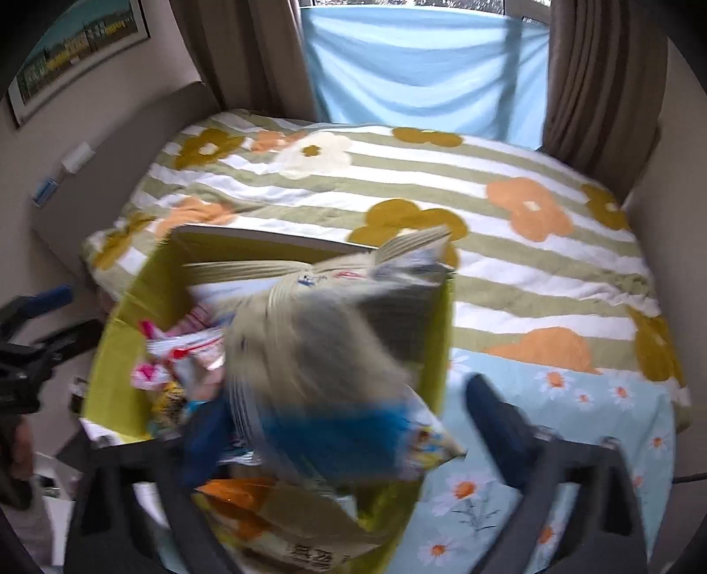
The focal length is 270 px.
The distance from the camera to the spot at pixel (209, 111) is 967 mm.
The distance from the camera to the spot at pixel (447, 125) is 1036 mm.
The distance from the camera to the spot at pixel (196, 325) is 242 mm.
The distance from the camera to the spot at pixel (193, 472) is 60 mm.
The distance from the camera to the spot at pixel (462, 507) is 188 mm.
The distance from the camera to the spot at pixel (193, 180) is 765 mm.
